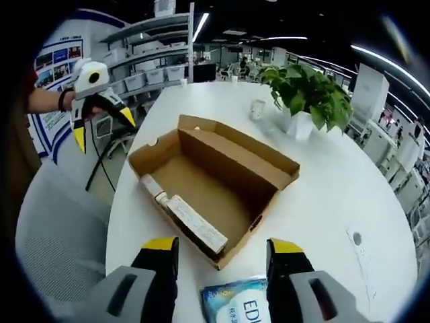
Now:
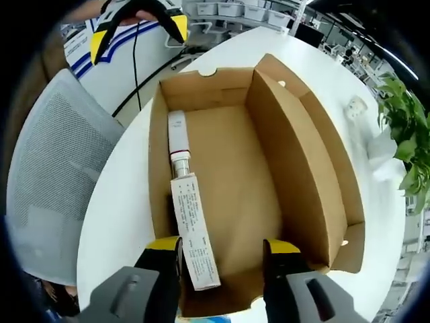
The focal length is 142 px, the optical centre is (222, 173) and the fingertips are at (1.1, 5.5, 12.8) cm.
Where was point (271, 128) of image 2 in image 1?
[204, 156]
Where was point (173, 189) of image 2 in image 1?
[169, 206]
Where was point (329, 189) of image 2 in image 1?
[263, 167]
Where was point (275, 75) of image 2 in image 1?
[191, 126]
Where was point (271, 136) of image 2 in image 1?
[207, 160]
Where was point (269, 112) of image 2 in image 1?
[198, 148]
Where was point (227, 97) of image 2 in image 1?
[170, 153]
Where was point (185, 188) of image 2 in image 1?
[176, 202]
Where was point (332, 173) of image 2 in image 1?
[259, 158]
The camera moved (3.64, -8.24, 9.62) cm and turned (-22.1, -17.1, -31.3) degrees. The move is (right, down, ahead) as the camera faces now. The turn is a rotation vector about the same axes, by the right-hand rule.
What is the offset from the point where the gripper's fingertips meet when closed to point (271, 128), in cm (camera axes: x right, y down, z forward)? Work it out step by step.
Same point in image 1: (204, 156)
Lens distortion: too large to triangulate
Estimated depth ≈ 18.6 cm
Right of the camera ≈ 6.9 cm
Down from the camera ≈ -6.5 cm
Offset = (right, down, depth) − fingertips = (6.9, -6.5, 18.6) − (1.1, 5.5, 12.8) = (5.8, -12.0, 5.8) cm
Between the fingers? no
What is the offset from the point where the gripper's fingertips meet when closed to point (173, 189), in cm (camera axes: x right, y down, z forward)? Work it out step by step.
Same point in image 1: (169, 206)
Lens distortion: small
Without the rotation = (169, 206) rotated by (22.1, 17.1, 31.3) degrees = (217, 133)
Disparity in y = 133 − 189 = -56 px
Pixels from centre = 133 − 173 = -40 px
Depth = (focal length × move down − pixels from centre × move ahead) / disparity = (142 × (-8.24) − (-40) × 9.62) / (-56) = (-1170.08 − (-384.8)) / (-56) = -785.28 / (-56) = 14.0 cm
Right of the camera ≈ -5.1 cm
Down from the camera ≈ 1.6 cm
Offset = (right, down, depth) − fingertips = (-5.1, 1.6, 14.0) − (1.1, 5.5, 12.8) = (-6.2, -3.9, 1.2) cm
Between the fingers? no
